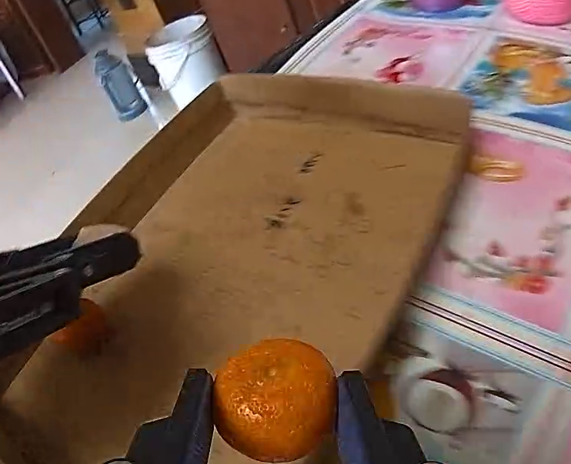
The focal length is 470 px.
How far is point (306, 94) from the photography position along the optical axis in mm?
330

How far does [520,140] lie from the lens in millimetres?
276

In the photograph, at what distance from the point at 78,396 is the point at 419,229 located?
0.687 feet

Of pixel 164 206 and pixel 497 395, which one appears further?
pixel 164 206

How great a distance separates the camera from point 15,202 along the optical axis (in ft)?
6.770

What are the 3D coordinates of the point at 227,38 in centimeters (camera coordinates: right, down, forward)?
(-22.0, -75.4, 172.4)

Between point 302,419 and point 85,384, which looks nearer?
point 302,419

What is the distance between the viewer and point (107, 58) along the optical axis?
201.7 centimetres

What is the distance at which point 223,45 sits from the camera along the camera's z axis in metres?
1.768

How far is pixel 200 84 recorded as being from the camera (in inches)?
74.63

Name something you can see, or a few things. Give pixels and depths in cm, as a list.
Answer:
- mandarin [275,400]: 10.5 cm

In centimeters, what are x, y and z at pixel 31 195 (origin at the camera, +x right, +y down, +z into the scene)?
(-122.7, -19.3, 205.1)

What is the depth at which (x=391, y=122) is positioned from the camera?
0.998 ft

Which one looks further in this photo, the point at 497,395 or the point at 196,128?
the point at 196,128

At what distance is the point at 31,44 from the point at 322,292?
3.877 meters

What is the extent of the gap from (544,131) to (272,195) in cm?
18.7

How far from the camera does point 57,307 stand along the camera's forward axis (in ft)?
0.483

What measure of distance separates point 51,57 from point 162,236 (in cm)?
365.3
